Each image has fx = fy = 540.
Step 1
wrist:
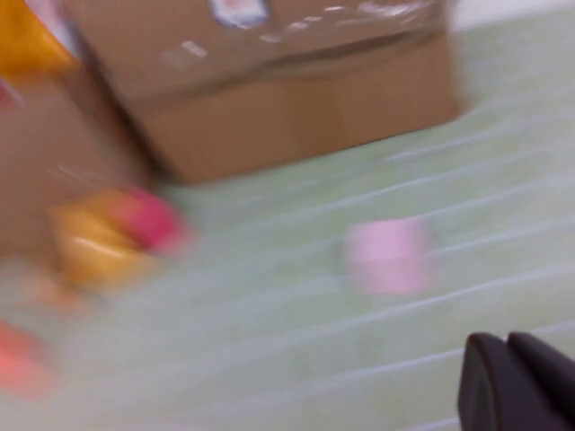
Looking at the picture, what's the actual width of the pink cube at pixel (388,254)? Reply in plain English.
Measured across, the pink cube at pixel (388,254) comes to 5.5 cm.

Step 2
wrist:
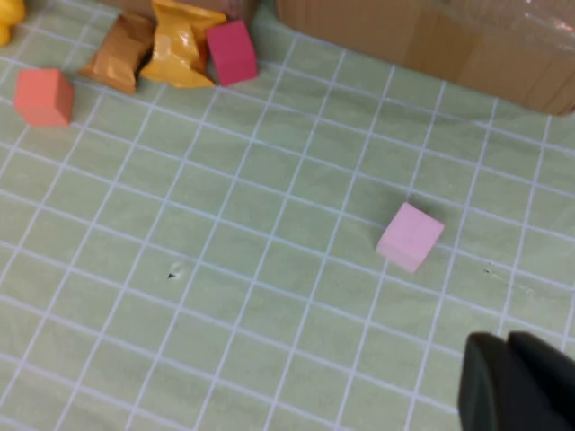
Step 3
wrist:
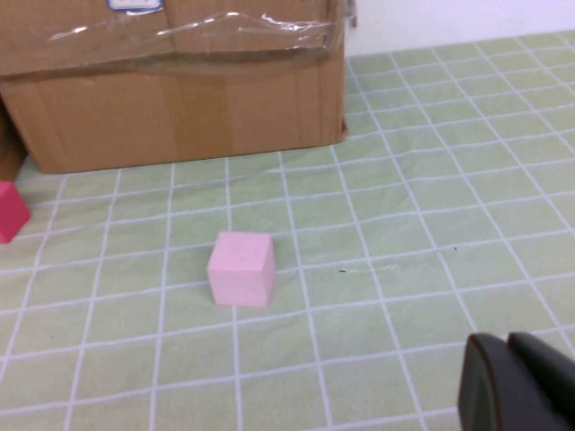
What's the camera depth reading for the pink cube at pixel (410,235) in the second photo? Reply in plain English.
Looking through the camera, the pink cube at pixel (410,235) in the second photo is about 40.3 cm away.

